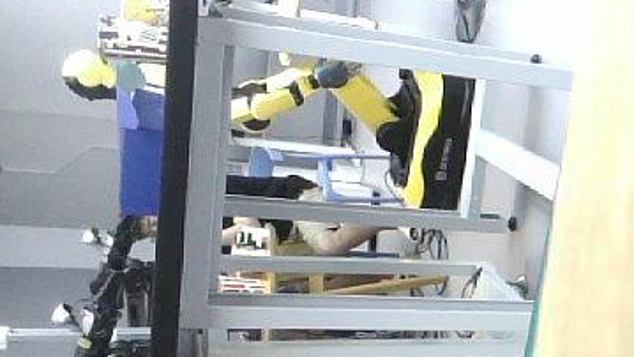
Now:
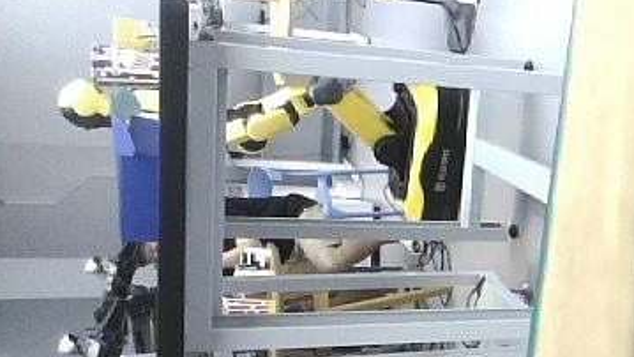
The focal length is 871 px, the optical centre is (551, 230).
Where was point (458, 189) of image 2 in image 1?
[459, 179]
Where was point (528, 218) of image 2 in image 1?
[528, 210]
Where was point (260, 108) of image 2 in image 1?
[265, 88]
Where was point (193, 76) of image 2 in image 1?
[200, 52]
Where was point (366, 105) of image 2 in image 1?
[371, 90]
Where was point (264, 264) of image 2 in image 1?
[260, 244]
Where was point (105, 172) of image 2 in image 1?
[106, 144]
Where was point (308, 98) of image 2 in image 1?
[313, 80]
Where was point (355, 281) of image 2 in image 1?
[352, 266]
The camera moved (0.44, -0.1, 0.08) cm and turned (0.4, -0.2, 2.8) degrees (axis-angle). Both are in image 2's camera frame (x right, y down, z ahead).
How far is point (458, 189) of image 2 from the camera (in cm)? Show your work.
Same point in image 1: (459, 179)
Lens distortion: small
With the camera's turn undone = (459, 179) rotated by (-0.4, 0.2, -2.8) degrees = (460, 190)
Disparity in x = 460 − 458 = 2 px, too small to triangulate
Depth by eye ≈ 333.9 cm
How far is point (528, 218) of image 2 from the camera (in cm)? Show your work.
Same point in image 1: (528, 210)
Lens distortion: small
With the camera's turn undone = (528, 210) rotated by (-0.4, 0.2, -2.8) degrees = (530, 217)
Disparity in x = 530 − 528 = 2 px, too small to triangulate
Depth by eye ≈ 295.9 cm
